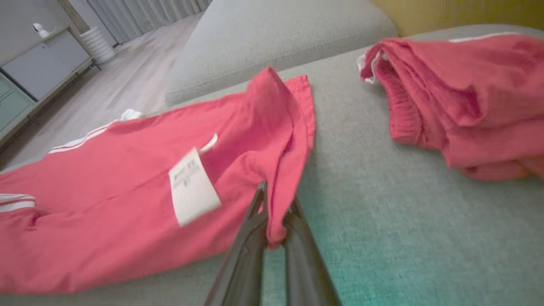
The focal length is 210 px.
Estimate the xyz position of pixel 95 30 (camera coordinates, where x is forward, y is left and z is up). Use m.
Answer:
(2.410, 2.131, 1.679)

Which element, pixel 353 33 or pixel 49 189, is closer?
pixel 49 189

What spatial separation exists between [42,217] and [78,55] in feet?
9.748

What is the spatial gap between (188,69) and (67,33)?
274.3 centimetres

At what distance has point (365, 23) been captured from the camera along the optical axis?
409mm

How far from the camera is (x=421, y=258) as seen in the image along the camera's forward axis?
10.9 cm

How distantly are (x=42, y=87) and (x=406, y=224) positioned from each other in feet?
8.996

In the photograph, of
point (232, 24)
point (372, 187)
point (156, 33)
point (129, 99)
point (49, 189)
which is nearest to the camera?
point (372, 187)

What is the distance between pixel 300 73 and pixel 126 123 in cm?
24.6

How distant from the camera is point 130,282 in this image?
0.142m

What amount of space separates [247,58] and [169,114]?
0.248 meters

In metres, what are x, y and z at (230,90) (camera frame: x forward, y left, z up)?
(0.312, 0.062, 0.118)

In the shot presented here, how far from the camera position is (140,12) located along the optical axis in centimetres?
289.2

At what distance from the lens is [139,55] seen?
2.250m

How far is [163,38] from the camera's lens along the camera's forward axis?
7.996ft

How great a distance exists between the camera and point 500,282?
0.310 ft

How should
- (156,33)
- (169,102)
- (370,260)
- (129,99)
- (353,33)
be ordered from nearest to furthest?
(370,260) → (353,33) → (169,102) → (129,99) → (156,33)

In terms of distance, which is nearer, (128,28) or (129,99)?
(129,99)

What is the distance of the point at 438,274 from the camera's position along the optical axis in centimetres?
10.3

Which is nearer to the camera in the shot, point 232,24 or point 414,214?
point 414,214

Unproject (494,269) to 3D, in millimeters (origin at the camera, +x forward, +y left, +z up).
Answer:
(98, -111, -50)

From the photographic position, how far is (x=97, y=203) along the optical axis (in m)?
0.188

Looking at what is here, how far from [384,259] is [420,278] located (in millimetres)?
18
